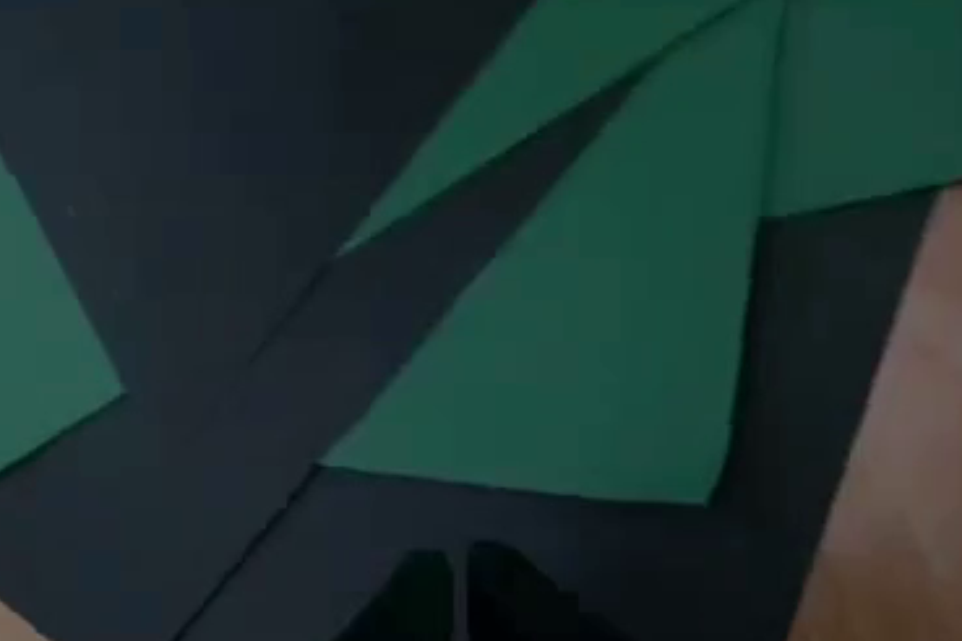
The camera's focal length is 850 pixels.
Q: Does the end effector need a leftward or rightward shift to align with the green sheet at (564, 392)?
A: Pretty sure it's right.
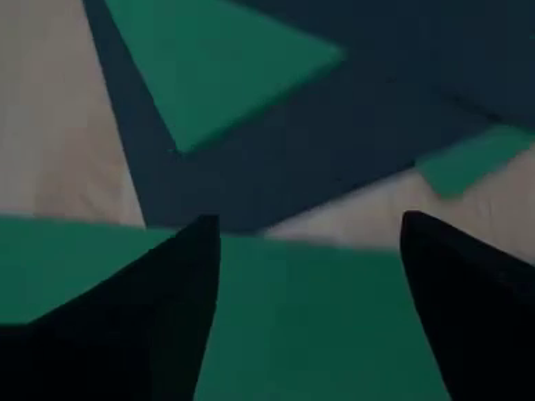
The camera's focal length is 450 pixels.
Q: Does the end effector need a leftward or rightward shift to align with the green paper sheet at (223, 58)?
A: Pretty sure it's left.
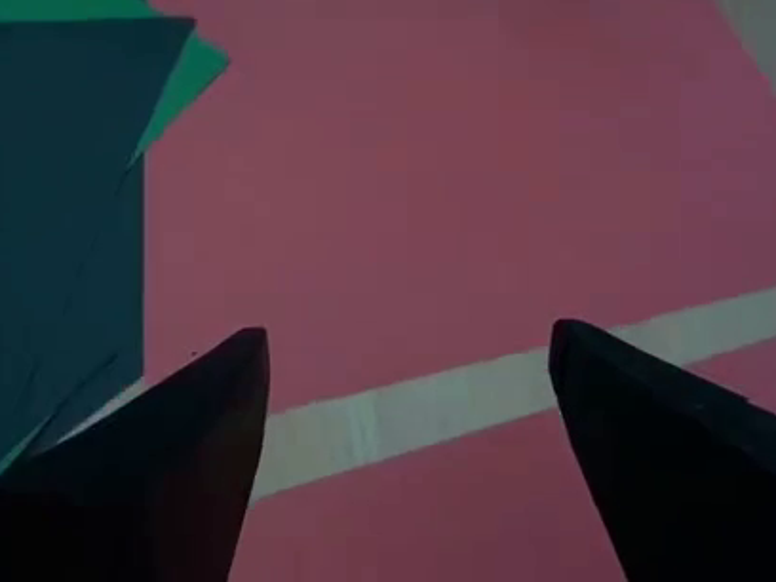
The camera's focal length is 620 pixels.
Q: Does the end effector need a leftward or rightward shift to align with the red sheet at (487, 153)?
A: Pretty sure it's right.
